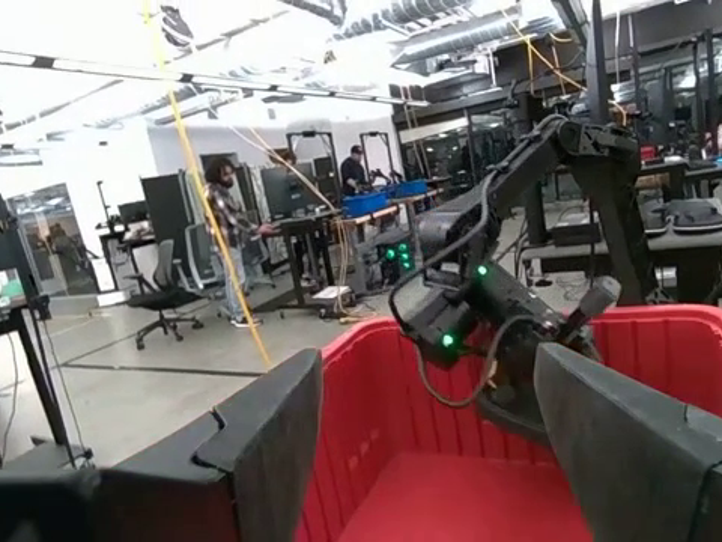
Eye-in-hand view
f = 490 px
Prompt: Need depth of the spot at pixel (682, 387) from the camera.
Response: 50 cm

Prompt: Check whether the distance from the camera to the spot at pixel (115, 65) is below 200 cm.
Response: No

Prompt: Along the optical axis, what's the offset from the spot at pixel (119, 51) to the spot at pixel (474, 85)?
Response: 158 cm

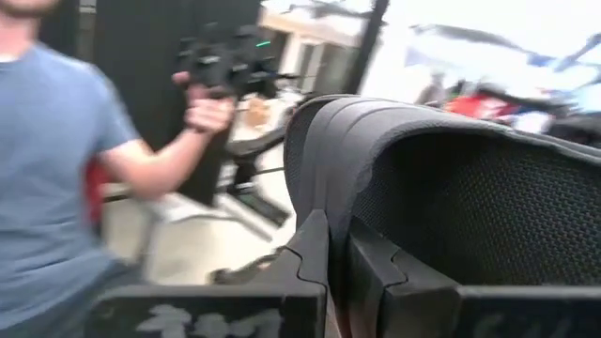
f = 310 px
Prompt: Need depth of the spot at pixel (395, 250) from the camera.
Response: 7 cm

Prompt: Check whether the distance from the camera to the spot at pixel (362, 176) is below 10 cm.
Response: Yes

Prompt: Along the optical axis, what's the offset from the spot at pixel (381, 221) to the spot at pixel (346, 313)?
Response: -6 cm

